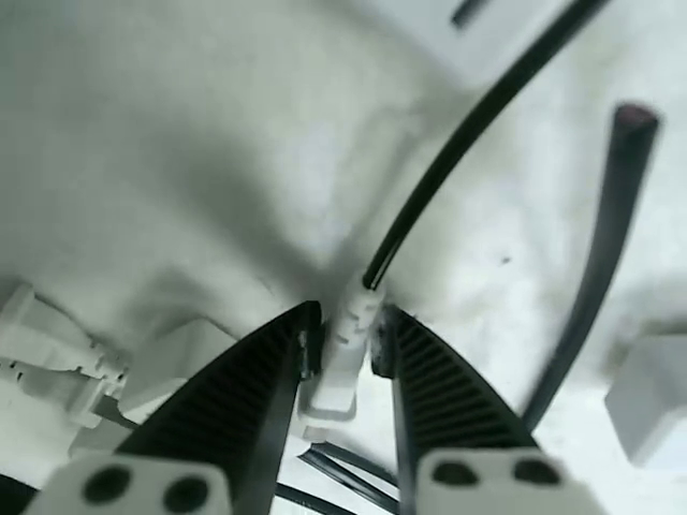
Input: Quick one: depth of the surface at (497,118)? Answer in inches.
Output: 3.3 inches
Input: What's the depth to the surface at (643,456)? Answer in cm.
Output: 11.1 centimetres
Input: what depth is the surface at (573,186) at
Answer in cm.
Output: 9.1 centimetres
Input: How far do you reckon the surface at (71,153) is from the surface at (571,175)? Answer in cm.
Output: 9.8 centimetres
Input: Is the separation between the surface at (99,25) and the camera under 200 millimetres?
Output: yes
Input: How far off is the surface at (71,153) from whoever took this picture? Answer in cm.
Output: 9.8 centimetres
